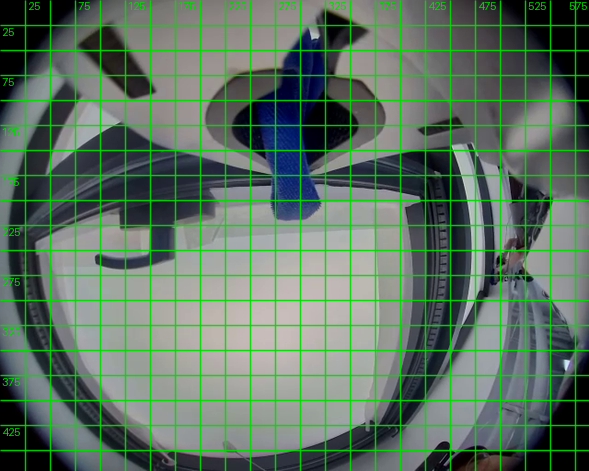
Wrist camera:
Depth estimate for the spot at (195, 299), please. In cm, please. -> 14
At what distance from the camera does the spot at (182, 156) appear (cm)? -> 8
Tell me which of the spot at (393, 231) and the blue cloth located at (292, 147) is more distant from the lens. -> spot at (393, 231)
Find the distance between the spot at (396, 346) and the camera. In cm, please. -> 23
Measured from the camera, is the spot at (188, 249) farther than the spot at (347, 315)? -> no
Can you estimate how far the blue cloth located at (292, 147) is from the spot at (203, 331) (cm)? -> 22
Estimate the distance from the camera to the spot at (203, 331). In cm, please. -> 14
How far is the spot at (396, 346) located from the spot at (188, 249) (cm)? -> 45
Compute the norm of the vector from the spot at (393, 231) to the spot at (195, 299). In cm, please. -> 33
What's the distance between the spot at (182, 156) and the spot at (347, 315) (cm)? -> 28
